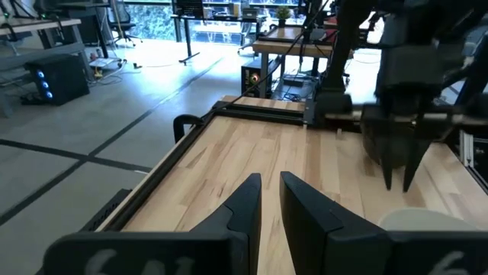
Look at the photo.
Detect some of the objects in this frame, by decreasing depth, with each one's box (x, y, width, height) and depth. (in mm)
- black office chair: [108, 0, 35, 47], 5094 mm
- black office chair: [238, 22, 18, 31], 4942 mm
- black computer tower: [25, 55, 64, 50], 2919 mm
- green potted plant: [276, 6, 15, 22], 2810 mm
- wooden desk: [0, 18, 81, 17], 2772 mm
- black computer tower: [241, 57, 38, 42], 2688 mm
- wooden desk: [252, 27, 80, 71], 2002 mm
- wooden desk: [124, 117, 364, 158], 695 mm

